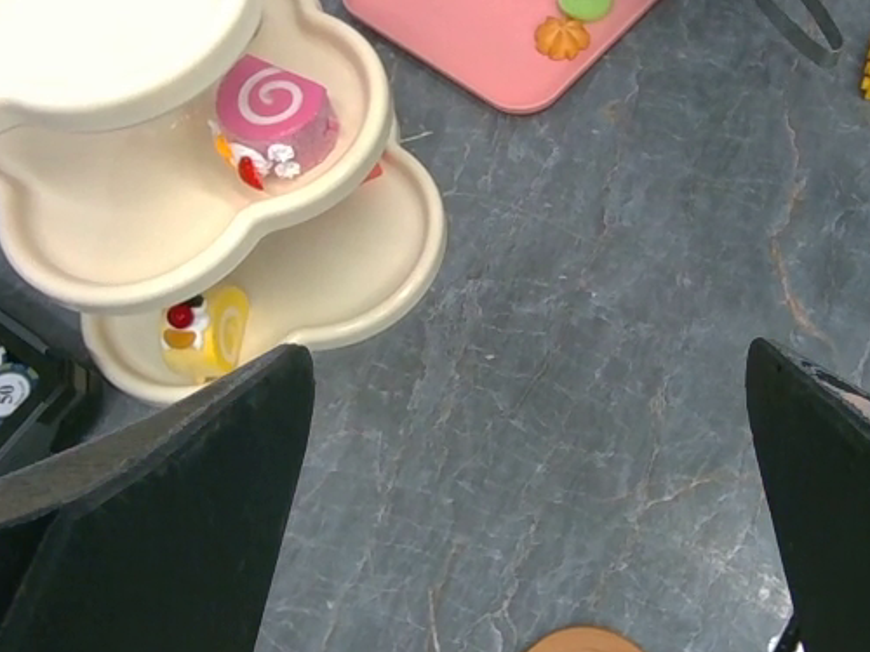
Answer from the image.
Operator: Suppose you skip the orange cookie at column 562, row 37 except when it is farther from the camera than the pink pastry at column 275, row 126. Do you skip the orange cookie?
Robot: No
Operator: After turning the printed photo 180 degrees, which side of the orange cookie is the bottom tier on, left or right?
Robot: Right
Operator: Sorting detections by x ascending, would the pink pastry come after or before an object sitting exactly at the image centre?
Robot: Before
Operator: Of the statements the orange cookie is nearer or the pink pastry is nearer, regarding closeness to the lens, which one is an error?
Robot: The orange cookie is nearer
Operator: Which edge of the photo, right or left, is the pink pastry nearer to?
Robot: Left
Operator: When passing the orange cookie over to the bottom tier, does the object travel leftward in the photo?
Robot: Yes
